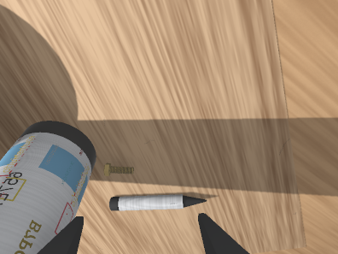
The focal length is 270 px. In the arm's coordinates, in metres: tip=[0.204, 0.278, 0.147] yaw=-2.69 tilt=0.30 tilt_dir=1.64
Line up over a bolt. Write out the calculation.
Bolt: at (118, 169)
Going straight down, the gripper lands at: (151, 146)
Gap right in the picture ≈ -0.027 m
Gap up in the picture ≈ -0.023 m
Picture right, in the arm's axes = (cos(yaw), sin(yaw)) = (cos(-2.69), sin(-2.69)) = (-0.900, -0.436)
Picture up, in the arm's axes = (-sin(yaw), cos(yaw)) = (0.436, -0.900)
Move = gap right · picture right + gap up · picture up = -0.027 · (-0.900, -0.436) + (-0.023) · (0.436, -0.900) = (0.014, 0.032) m
Goal = tip + move = (0.204, 0.278) + (0.014, 0.032) = (0.218, 0.310) m
Distance to move = √(0.014² + 0.032²) = 0.035 m
Lined up already (within 0.02 m)? 0.035 ≥ 0.02, so no
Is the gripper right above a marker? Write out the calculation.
Marker: at (153, 202)
Going straight down, the gripper lands at: (151, 146)
Gap right in the picture ≈ 0.004 m
Gap up in the picture ≈ -0.055 m
Picture right, in the arm's axes = (cos(yaw), sin(yaw)) = (cos(-2.69), sin(-2.69)) = (-0.900, -0.436)
Picture up, in the arm's axes = (-sin(yaw), cos(yaw)) = (0.436, -0.900)
Move = gap right · picture right + gap up · picture up = 0.004 · (-0.900, -0.436) + (-0.055) · (0.436, -0.900) = (-0.028, 0.048) m
Goal = tip + move = (0.204, 0.278) + (-0.028, 0.048) = (0.176, 0.326) m
Distance to move = √((-0.028)² + 0.048²) = 0.056 m
Lined up (within 0.02 m)? 0.056 ≥ 0.02, so no
